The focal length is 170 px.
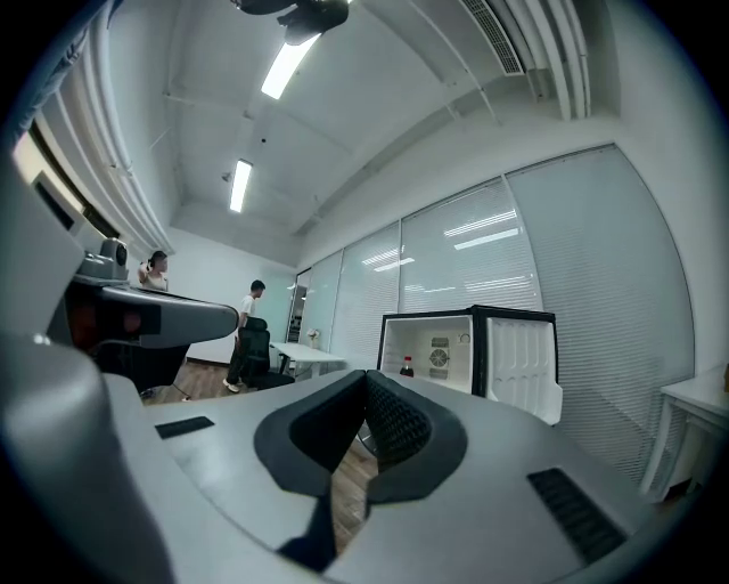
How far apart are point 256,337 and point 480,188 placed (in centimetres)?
307.8

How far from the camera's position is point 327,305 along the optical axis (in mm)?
2604

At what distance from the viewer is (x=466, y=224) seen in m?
1.263

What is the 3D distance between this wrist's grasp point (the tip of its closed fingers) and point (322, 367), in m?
2.516

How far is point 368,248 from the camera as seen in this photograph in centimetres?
219.6

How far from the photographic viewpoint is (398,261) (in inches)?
68.81

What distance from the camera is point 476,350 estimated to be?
1.544 ft

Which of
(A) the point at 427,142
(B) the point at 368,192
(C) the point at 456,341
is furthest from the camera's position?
(B) the point at 368,192

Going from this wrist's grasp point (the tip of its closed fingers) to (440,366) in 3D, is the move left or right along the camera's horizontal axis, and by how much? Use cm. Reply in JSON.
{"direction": "right", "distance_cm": 35.7}

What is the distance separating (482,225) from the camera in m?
1.153

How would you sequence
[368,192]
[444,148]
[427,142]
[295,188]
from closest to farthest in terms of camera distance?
[444,148], [427,142], [368,192], [295,188]

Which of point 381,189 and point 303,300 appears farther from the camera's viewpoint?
point 303,300

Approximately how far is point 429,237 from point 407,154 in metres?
1.474

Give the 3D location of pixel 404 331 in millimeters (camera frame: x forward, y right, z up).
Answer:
(860, 201, -241)

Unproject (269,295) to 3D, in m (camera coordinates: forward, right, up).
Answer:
(3.691, -2.234, -0.265)

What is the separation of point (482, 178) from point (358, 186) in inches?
86.46

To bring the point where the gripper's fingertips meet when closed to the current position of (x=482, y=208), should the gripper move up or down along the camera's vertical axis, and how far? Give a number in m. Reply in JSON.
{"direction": "up", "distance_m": 0.669}

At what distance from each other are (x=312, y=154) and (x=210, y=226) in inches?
112.96

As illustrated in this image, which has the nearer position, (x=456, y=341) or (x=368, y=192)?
(x=456, y=341)

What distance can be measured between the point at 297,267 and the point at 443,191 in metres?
3.705

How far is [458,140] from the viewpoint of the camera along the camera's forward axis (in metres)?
1.430

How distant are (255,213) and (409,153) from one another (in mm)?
3484

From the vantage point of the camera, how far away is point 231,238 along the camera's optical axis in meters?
3.285

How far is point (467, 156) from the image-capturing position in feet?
4.355

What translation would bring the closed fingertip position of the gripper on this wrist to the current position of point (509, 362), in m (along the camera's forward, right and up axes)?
(0.334, 0.478, -0.201)

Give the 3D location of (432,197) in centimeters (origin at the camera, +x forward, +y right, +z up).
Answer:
(157.9, 67.2, 87.7)
